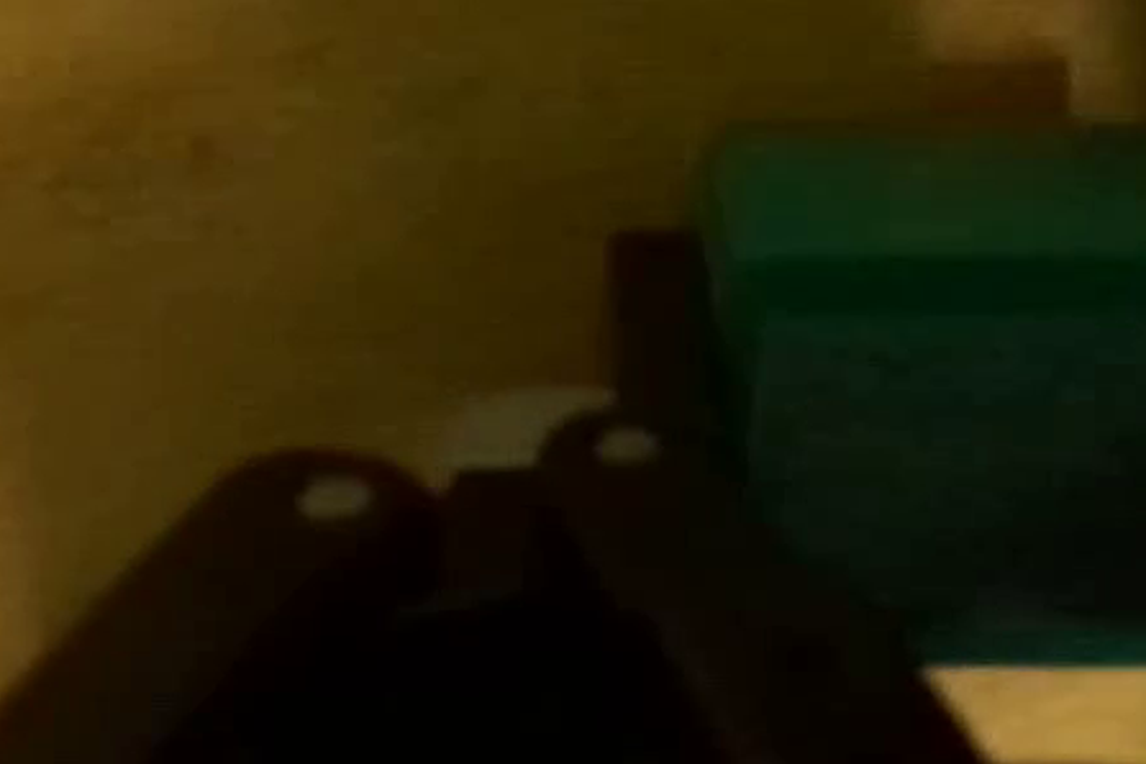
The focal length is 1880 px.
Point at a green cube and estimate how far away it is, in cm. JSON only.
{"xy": [988, 224], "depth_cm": 15.0}
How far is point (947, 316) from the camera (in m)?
0.14
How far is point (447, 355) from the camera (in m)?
0.19
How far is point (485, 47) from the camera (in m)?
0.18
